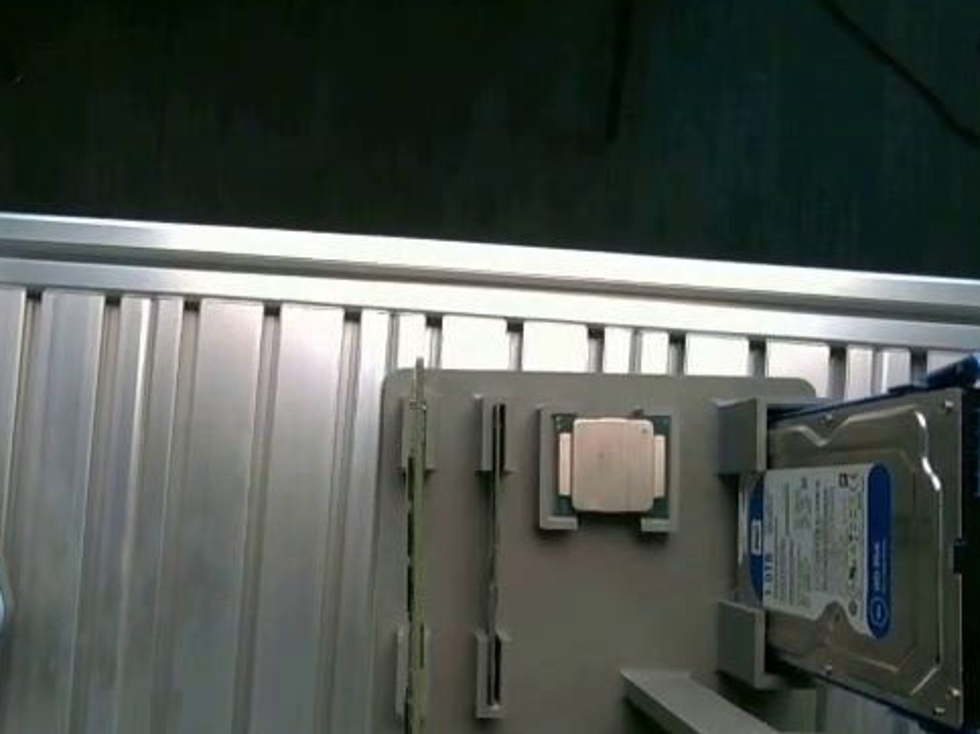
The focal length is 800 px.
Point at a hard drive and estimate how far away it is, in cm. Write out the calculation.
Position in the image: (879, 532)
Edges: (882, 396), (882, 700)
Size in pixels = 700 - 396 = 304 px
Actual size ≈ 10.2 cm
Distance from the camera = focal length · actual size / size in pixels = 800 · 10.2 / 304 = 26.8 cm
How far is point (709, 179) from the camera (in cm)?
126.1
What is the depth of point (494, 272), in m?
0.393
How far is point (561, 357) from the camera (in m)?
0.391
